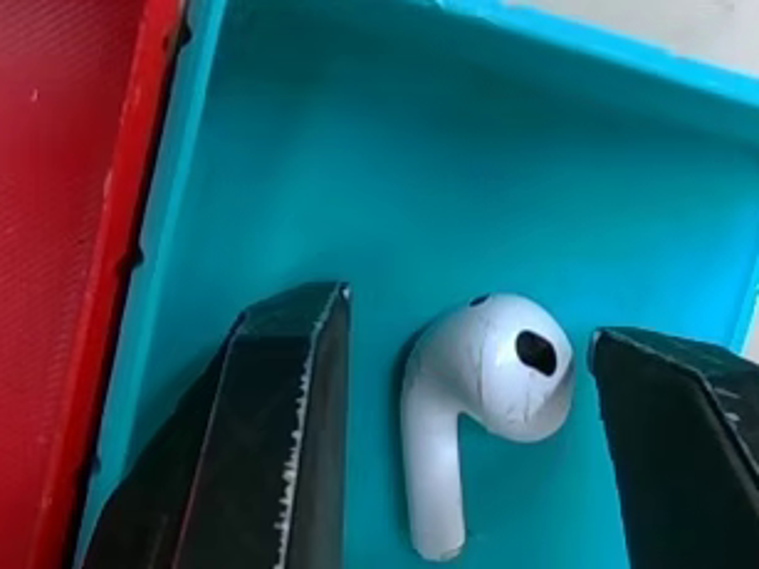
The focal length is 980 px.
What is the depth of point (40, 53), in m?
0.091
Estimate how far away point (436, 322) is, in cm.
10.7
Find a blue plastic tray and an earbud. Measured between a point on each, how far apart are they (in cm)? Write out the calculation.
Blue plastic tray: pixel (409, 137), depth ≈ 10.4 cm
Earbud: pixel (493, 364), depth ≈ 10.4 cm
Gap in the image plane ≈ 2.6 cm
Depth gap = 10.4 - 10.4 = 0.0 cm
Straight-line distance = √(gap in the image plane² + depth gap²) = √(2.6² + 0.0²) = 2.6 cm
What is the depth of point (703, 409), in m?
0.078
